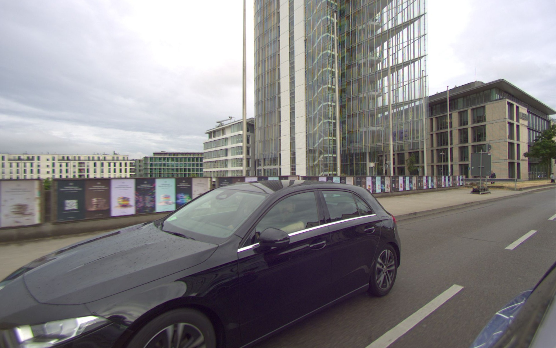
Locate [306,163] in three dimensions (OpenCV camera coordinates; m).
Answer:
(7.65, -1.65, 67.59)

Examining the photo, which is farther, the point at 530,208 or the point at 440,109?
the point at 440,109

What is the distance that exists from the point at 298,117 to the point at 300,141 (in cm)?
579

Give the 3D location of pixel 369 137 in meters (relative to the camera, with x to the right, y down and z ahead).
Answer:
(20.44, -6.86, 61.62)

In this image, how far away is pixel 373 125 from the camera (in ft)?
201

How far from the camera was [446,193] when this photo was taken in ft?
59.5

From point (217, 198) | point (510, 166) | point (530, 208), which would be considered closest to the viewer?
point (217, 198)

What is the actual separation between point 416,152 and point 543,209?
6958 cm

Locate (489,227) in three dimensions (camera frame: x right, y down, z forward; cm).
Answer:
(598, 150, 798)

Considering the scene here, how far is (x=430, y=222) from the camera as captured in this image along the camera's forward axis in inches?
342

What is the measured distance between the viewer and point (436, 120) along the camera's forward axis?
68.0m

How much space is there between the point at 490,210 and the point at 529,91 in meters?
72.6

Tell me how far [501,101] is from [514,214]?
56.6 meters

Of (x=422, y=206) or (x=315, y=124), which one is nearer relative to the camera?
(x=422, y=206)

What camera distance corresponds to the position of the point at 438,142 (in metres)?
67.7

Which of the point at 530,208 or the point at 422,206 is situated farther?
the point at 530,208

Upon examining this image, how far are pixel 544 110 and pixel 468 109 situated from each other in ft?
124

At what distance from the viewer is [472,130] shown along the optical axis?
59288 mm

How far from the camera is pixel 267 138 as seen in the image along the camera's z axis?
7946 cm

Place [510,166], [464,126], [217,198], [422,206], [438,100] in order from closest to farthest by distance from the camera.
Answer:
[217,198] → [422,206] → [510,166] → [464,126] → [438,100]

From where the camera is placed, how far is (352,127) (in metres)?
64.3

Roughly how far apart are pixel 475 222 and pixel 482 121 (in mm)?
61056

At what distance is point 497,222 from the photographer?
8.60 metres
